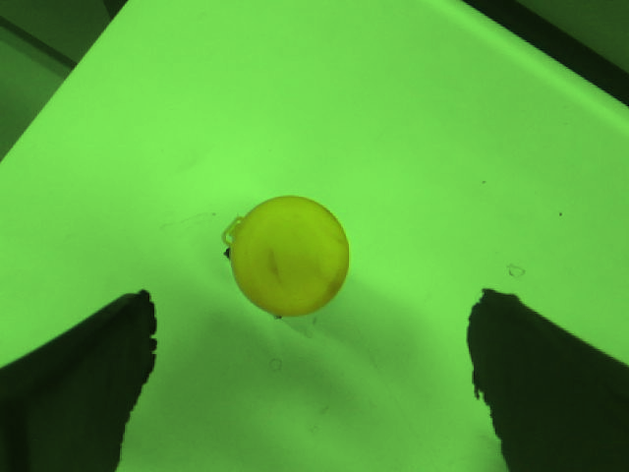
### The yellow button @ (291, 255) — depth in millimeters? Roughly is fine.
153 millimetres

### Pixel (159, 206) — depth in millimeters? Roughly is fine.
223 millimetres

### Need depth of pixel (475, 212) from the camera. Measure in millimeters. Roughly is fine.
248 millimetres

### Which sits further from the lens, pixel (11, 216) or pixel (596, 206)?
pixel (596, 206)

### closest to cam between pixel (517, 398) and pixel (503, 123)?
pixel (517, 398)

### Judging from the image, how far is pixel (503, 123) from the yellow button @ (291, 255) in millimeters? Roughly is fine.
164 millimetres

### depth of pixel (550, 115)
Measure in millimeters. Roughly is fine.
265 millimetres

